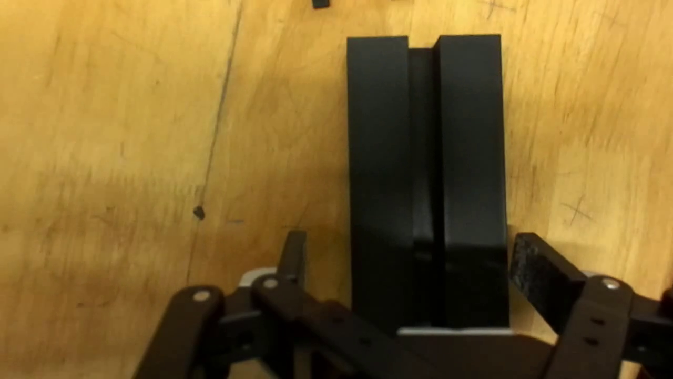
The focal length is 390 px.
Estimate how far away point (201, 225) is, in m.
0.171
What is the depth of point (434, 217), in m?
0.161
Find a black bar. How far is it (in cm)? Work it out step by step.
Position in the image: (379, 148)
Edge pixels: (350, 186), (411, 185)
Apparent size = √((411 - 350)² + (186 - 185)²) = 61 px
Physical size ≈ 2.5 cm
Depth = focal length · physical size / apparent size = 390 · 2.5 / 61 = 16.0 cm
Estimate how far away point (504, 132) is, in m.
0.159
